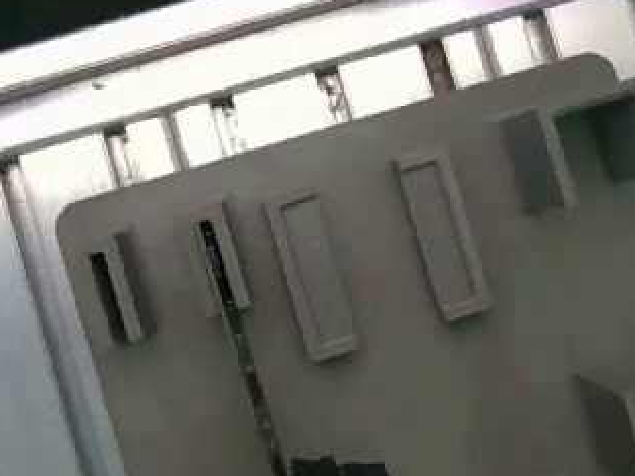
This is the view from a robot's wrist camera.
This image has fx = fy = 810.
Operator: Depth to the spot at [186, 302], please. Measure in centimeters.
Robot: It's 28.2 centimetres away.
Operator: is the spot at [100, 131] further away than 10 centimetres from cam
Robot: yes
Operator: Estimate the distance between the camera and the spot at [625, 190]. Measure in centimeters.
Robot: Around 29.3 centimetres.
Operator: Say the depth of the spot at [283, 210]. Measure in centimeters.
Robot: That's 27.5 centimetres.
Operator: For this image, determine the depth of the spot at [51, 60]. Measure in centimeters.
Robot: Depth: 28.2 centimetres.
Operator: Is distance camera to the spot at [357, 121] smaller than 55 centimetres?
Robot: yes
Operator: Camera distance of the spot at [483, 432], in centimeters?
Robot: 29.1 centimetres.
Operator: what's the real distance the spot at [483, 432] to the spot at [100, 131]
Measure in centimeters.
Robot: They're about 17.3 centimetres apart.
